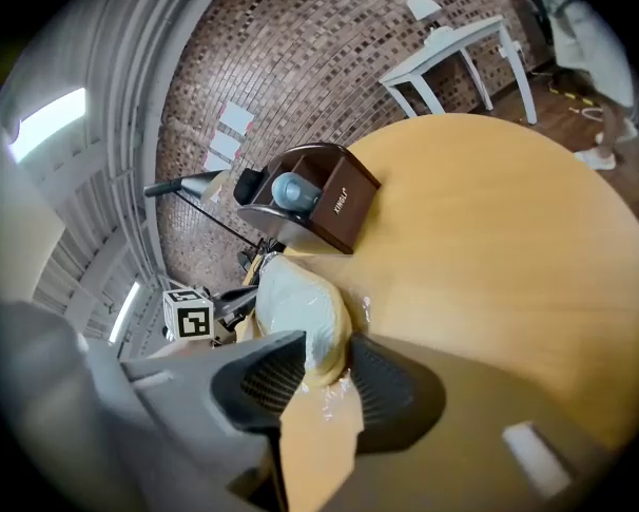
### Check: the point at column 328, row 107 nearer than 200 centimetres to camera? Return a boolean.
True

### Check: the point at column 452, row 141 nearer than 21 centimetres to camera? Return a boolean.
True

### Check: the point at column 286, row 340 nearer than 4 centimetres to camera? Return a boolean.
False

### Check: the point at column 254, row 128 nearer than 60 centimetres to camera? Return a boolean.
False

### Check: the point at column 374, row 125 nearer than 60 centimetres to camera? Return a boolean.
False

